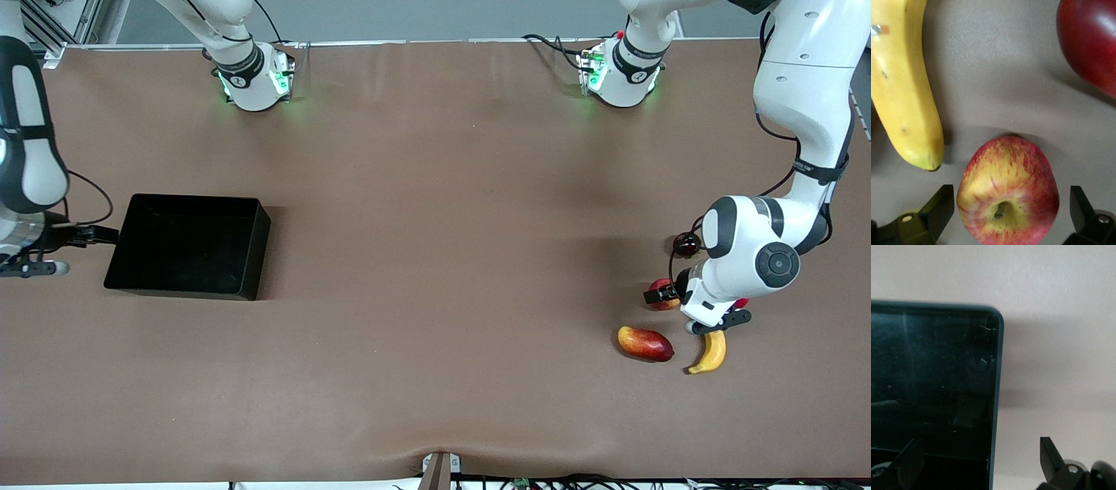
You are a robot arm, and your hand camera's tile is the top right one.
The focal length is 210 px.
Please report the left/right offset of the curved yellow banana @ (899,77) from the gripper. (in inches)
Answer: left by 2.8 in
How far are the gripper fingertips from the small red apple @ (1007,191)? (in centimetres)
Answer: about 4.8 cm
